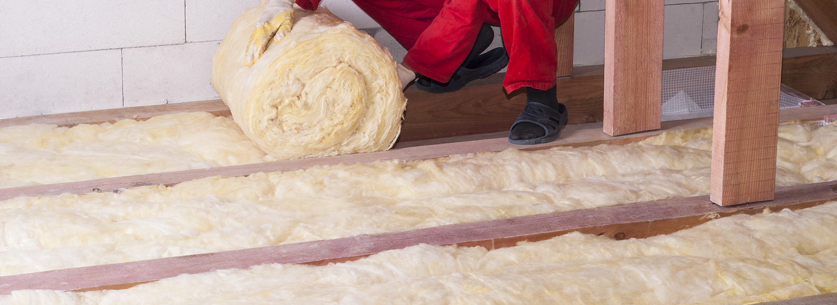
As the crow flies, the white mesh netting @ 701,94 to the black sandal shoe @ 469,72 is 0.64 m.
The distance between the lens and the white mesh netting is 2.06 m.
